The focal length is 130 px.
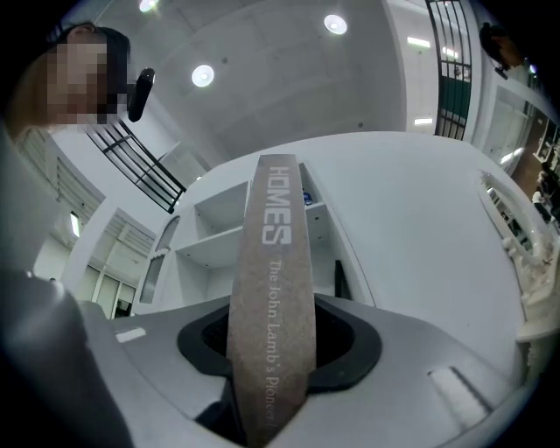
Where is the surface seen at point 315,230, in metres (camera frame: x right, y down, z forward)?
(0.143, 0.020, 0.514)

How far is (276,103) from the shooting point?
2.918m

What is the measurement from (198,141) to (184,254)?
14.512 feet

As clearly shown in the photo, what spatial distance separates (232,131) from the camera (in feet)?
11.001

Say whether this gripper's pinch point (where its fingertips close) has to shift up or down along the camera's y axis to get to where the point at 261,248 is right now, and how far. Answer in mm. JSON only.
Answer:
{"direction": "up", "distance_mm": 38}

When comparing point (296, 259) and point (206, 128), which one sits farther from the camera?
point (206, 128)

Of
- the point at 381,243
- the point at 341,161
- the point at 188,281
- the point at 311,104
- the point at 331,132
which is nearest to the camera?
the point at 381,243

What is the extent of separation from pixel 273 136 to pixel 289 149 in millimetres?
2888

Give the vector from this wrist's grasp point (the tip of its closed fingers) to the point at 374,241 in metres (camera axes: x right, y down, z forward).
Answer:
(0.398, 0.011, 0.371)

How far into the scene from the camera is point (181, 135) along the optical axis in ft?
9.916

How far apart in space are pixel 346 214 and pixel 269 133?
13.290ft

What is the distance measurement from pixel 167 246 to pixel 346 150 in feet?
4.643

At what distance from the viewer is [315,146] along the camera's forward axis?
121.8 cm

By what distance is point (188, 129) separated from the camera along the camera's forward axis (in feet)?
9.821

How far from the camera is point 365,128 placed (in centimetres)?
331.7

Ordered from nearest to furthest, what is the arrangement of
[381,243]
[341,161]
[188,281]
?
[381,243]
[188,281]
[341,161]

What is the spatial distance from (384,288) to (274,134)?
4405mm

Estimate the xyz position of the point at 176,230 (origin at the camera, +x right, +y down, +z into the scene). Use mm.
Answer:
(-571, 28, 628)

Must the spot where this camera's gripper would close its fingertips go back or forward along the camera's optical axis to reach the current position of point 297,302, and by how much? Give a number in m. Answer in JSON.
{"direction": "back", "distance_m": 0.035}

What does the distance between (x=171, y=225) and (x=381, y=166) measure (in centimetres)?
142.8

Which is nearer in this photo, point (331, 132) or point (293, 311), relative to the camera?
point (293, 311)

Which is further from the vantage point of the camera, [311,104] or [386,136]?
[311,104]

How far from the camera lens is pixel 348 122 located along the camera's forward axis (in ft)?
10.695

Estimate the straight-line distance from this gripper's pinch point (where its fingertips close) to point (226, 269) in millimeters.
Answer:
679

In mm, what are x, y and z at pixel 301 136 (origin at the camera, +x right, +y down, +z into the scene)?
(688, -2757, 3650)

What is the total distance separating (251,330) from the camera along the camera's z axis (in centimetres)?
6.1

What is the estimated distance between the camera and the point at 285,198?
105 mm
